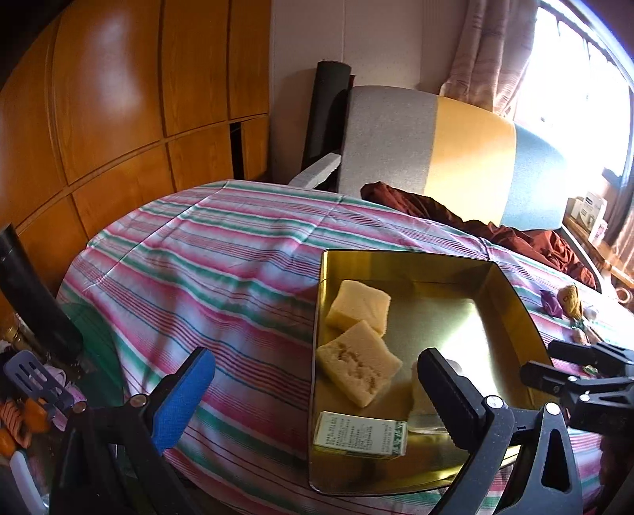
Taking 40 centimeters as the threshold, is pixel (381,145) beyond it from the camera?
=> Yes.
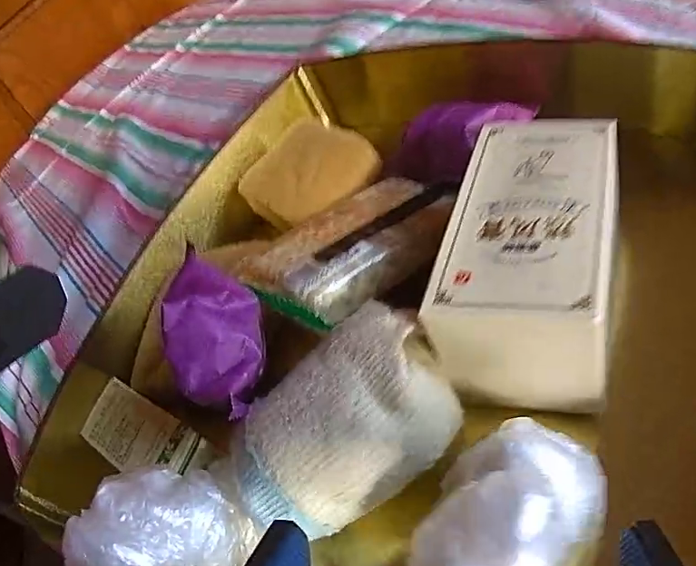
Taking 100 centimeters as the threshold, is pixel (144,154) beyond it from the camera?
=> No.
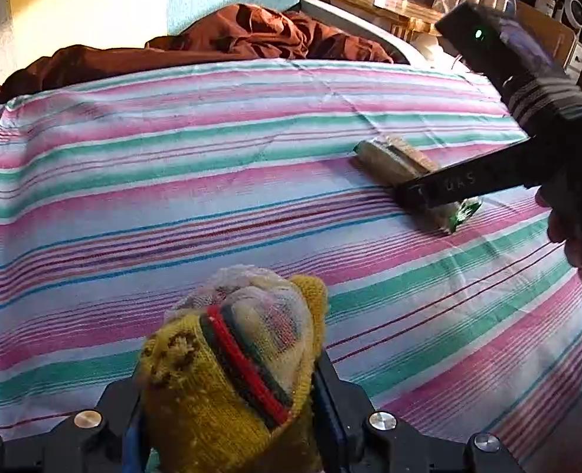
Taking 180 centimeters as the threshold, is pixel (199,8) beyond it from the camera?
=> No.
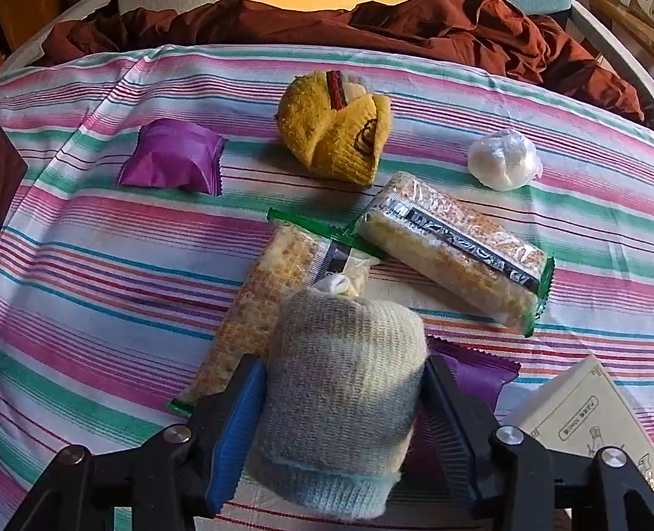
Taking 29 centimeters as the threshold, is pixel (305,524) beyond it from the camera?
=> No.
